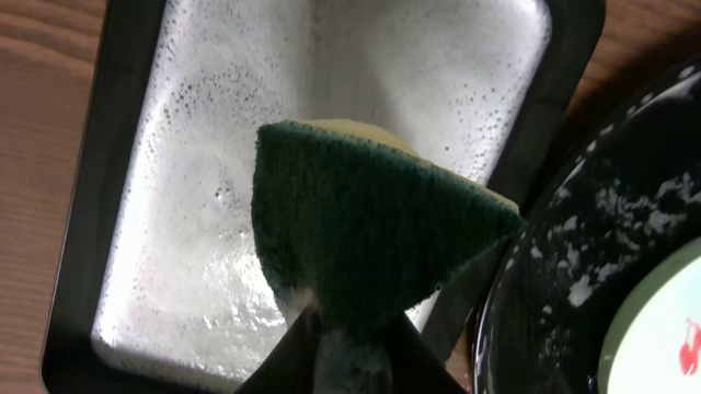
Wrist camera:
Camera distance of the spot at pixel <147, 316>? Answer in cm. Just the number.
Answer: 19.8
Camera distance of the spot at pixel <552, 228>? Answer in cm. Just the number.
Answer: 20.2
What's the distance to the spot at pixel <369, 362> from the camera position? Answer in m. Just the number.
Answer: 0.078
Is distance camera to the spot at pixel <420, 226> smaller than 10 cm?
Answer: Yep
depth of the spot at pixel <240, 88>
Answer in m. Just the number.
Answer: 0.173
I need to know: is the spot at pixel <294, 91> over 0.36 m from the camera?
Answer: Nope
